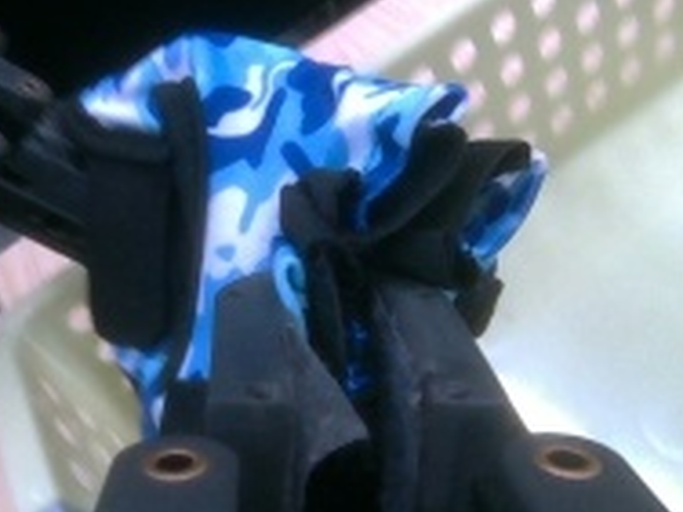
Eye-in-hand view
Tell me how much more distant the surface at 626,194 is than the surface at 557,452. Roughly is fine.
It's 206 millimeters farther away.

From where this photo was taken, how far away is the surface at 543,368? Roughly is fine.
Around 246 millimeters.

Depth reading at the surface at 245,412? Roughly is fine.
Somewhere near 71 millimeters.

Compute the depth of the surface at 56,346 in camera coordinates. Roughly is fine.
Somewhere near 214 millimeters.

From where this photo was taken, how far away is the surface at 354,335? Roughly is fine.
Estimated at 94 millimeters.

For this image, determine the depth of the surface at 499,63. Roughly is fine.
Close to 252 millimeters.

